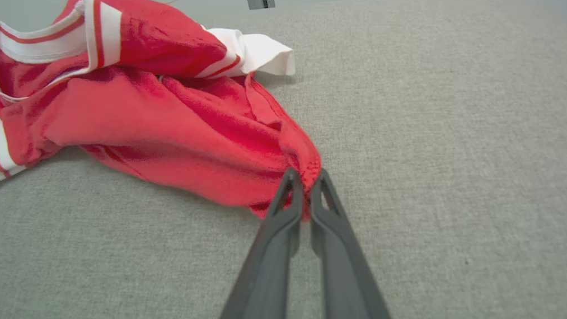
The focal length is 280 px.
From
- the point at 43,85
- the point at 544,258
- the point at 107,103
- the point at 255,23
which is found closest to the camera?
the point at 544,258

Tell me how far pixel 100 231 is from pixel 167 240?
0.047m

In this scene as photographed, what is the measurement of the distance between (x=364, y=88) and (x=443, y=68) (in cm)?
7.2

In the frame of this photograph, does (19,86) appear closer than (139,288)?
No

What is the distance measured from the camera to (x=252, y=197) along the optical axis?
0.148 meters

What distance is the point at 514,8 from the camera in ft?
0.919

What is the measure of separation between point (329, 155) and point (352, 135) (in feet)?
0.077

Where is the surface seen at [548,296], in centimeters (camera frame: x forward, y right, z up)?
(10.8, 11.9, -6.2)

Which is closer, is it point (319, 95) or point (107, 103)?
point (107, 103)

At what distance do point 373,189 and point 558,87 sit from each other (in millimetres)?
173

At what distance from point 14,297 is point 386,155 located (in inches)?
9.24

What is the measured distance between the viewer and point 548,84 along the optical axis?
0.186 meters

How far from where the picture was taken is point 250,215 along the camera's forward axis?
16.1 cm

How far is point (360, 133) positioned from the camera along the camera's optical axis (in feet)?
0.603

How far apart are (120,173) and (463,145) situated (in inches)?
9.06

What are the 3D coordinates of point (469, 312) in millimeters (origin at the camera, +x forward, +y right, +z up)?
(114, 84, -70)

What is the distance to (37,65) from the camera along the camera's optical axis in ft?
0.669

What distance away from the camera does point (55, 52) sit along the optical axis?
0.192m

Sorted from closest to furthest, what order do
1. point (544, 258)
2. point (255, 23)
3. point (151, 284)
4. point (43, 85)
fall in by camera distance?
point (544, 258), point (151, 284), point (43, 85), point (255, 23)

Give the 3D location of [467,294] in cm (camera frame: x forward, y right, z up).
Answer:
(11.8, 8.5, -6.3)

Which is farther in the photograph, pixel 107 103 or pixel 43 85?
pixel 43 85

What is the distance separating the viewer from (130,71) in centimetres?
18.5

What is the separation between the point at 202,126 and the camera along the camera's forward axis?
0.157m
